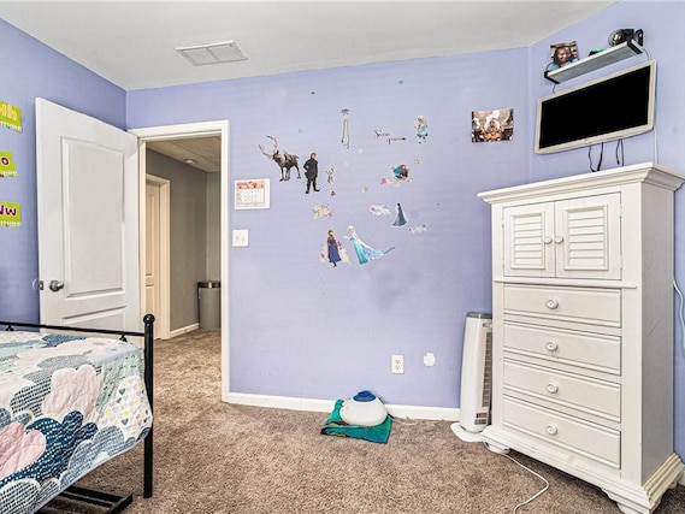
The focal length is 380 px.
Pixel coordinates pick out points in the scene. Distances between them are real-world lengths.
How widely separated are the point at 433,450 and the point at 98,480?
1.66 meters

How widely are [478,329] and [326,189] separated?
4.29 feet

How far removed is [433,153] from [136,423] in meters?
2.15

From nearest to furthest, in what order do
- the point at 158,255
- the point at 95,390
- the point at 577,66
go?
the point at 95,390 < the point at 577,66 < the point at 158,255

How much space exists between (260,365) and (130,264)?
47.0 inches

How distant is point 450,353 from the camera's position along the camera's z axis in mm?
2448

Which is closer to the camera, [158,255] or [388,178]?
[388,178]

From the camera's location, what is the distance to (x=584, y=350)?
1.70 meters

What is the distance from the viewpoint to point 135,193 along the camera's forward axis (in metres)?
2.79

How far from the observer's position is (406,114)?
2495 millimetres

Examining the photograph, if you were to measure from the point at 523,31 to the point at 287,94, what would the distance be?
1500mm

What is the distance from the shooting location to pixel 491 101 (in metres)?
2.41

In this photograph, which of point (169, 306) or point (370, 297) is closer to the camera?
point (370, 297)

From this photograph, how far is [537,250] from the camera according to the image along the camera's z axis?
1.85 metres

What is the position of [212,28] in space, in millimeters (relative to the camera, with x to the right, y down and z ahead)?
(-735, -1292, 2144)

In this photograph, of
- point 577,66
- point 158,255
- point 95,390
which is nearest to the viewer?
point 95,390

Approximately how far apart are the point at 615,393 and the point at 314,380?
1703 millimetres

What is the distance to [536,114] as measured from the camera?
2314 mm

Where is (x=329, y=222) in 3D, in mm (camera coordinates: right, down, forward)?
(-91, -237, 2591)

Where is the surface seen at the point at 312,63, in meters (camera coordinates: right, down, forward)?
(-0.20, -1.29, 2.53)

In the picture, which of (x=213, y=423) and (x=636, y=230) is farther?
(x=213, y=423)

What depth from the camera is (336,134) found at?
2.58 meters

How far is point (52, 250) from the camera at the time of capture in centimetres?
218
